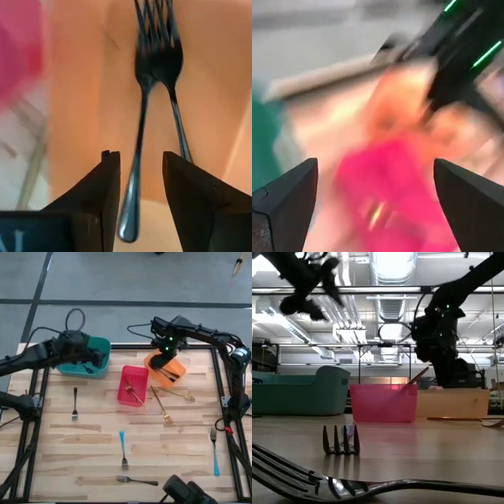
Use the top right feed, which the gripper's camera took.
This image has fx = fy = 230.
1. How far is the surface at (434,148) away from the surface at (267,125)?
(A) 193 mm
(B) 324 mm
(B) 324 mm
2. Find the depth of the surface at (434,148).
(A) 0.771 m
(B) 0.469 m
(B) 0.469 m
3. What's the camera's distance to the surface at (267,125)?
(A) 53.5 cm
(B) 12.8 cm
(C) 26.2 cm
(C) 26.2 cm
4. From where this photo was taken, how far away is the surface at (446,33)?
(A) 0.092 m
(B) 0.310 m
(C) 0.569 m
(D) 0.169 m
(B) 0.310 m
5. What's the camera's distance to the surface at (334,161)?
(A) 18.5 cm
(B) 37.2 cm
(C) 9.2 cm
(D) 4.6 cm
(B) 37.2 cm
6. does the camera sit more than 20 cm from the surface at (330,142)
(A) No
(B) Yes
(B) Yes
